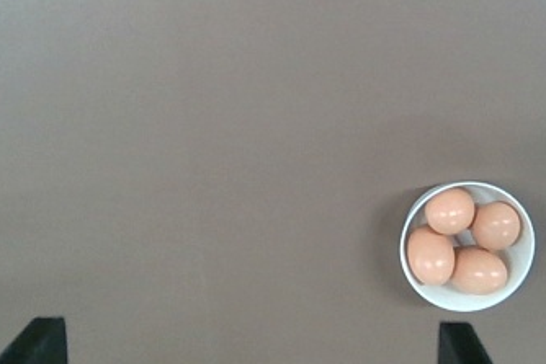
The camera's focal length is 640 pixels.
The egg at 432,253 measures thirty-nine millimetres across.
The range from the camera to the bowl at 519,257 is five hundred fifty-three millimetres.
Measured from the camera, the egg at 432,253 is five hundred forty-four millimetres away.
